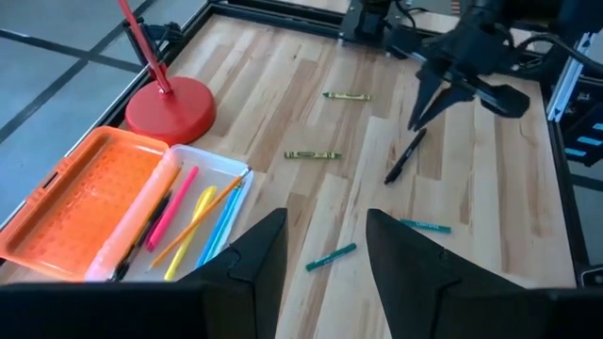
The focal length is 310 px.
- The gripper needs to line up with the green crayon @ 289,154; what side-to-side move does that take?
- 1.3 inches to the left.
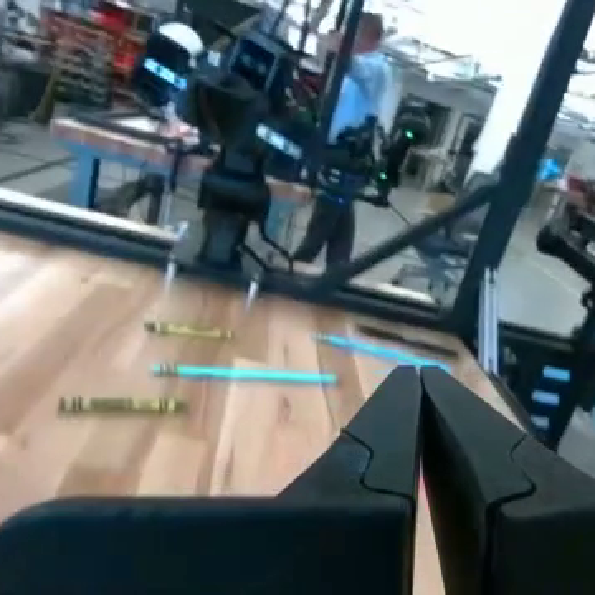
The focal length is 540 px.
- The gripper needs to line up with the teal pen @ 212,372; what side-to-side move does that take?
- 6.5 inches to the left.
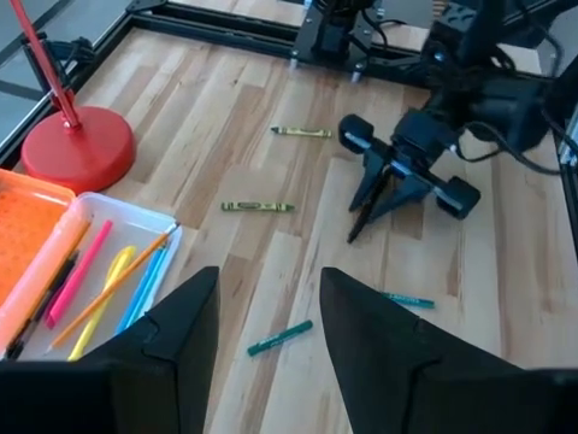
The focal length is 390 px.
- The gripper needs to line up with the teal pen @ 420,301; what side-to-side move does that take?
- 7.4 inches to the right.
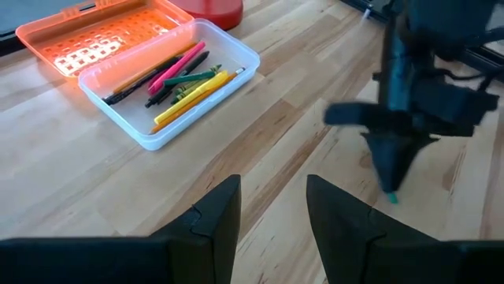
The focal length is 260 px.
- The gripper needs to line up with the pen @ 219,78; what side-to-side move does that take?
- 2.4 inches to the left.
